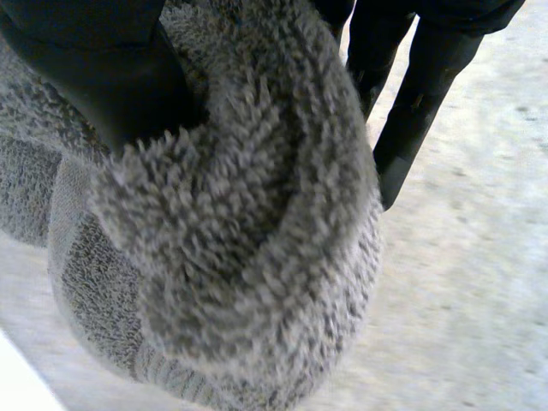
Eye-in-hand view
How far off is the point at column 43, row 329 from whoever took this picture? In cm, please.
45cm

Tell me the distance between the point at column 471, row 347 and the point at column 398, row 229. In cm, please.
20cm

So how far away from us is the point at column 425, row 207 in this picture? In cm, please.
54cm

